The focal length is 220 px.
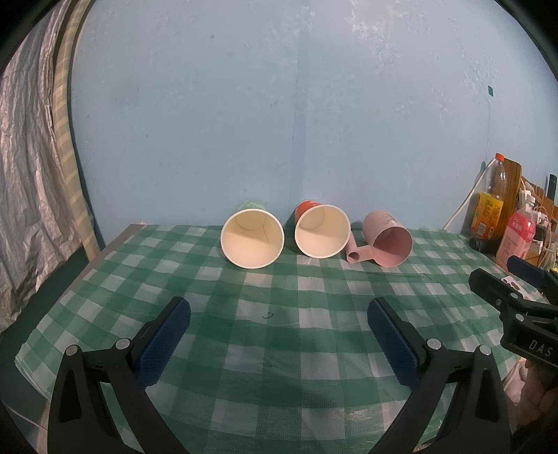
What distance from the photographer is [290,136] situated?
35.8cm

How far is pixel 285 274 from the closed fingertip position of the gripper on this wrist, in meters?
0.166

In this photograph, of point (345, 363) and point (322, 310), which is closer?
point (345, 363)

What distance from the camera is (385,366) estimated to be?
0.532 feet

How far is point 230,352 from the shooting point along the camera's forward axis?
17.6 cm

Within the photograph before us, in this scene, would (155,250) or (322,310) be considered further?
(155,250)

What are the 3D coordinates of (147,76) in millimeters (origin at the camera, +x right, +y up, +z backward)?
(-255, 312, -276)

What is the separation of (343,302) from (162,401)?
22.6 cm

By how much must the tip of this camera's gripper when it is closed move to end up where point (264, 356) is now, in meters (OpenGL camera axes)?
(-0.011, -0.078, -0.046)

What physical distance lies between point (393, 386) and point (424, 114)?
1.613 ft

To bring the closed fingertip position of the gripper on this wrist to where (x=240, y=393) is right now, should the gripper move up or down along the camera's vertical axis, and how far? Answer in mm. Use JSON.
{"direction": "down", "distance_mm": 96}

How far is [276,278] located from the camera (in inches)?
11.22

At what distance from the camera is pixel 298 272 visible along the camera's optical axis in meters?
0.300

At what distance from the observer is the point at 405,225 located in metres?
0.450

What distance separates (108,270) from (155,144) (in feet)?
0.823

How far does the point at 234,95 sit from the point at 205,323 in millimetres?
359

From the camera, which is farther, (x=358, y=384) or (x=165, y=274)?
(x=165, y=274)

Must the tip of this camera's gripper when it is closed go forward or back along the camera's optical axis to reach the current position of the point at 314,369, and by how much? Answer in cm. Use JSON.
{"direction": "forward", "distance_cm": 3.5}

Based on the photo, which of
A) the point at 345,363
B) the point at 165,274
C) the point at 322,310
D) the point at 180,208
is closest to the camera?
the point at 345,363

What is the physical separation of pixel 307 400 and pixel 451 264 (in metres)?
0.386

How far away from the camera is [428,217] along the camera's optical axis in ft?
1.447

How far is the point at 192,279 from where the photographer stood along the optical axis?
0.268 m

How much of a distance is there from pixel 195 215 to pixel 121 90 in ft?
1.092

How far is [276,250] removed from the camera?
30.4 cm

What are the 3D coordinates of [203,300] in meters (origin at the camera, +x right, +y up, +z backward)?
(-0.087, -0.078, -0.235)

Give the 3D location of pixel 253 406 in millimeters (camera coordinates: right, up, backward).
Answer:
(-19, -137, -130)

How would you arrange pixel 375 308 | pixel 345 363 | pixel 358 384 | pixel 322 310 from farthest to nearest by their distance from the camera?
pixel 322 310 → pixel 345 363 → pixel 358 384 → pixel 375 308
